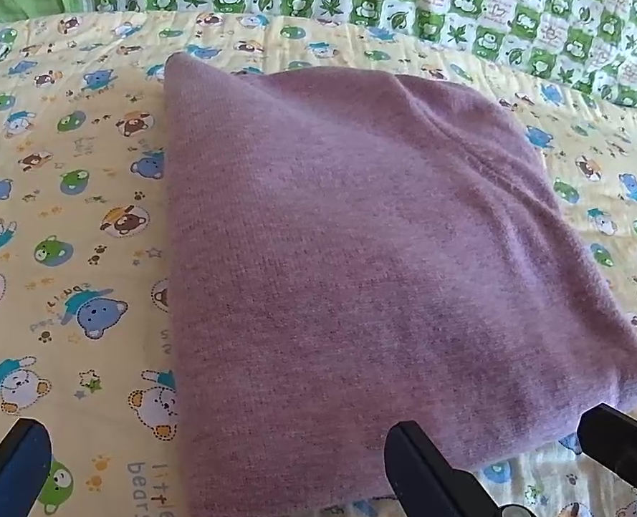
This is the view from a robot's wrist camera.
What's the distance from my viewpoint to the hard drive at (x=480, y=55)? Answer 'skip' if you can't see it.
skip
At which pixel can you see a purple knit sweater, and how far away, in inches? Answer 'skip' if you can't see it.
(x=355, y=278), 7 inches
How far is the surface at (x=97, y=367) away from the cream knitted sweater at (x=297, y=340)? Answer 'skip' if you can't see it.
skip
